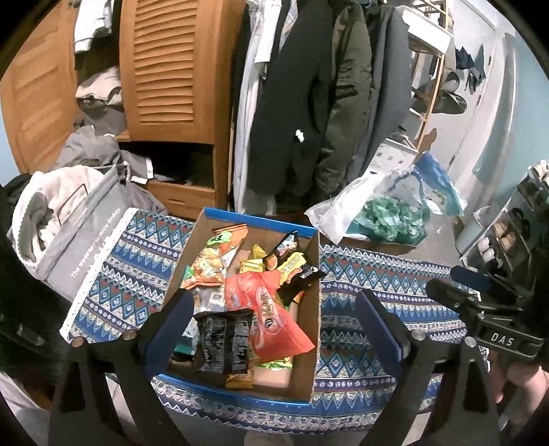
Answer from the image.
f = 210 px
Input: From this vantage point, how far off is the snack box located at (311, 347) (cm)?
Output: 24.0 cm
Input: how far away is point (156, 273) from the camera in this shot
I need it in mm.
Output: 407 mm
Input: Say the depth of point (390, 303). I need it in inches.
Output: 16.8 in
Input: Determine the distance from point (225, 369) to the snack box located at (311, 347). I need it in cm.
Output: 11.8 cm
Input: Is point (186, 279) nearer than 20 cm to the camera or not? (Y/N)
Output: N
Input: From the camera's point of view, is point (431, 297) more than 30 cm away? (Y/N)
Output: N
